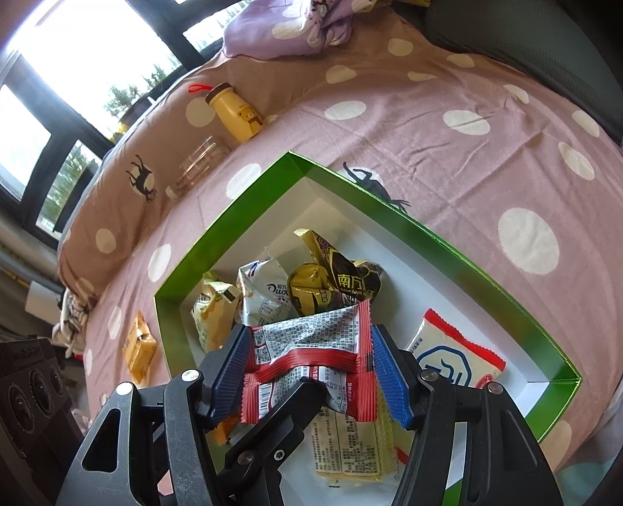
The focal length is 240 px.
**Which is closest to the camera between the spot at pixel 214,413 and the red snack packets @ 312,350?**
spot at pixel 214,413

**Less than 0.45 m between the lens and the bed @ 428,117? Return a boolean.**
True

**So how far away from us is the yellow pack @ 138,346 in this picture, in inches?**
10.2

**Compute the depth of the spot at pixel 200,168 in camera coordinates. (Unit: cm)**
42.2

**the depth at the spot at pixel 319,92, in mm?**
391

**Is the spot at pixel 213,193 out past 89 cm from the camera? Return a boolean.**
False

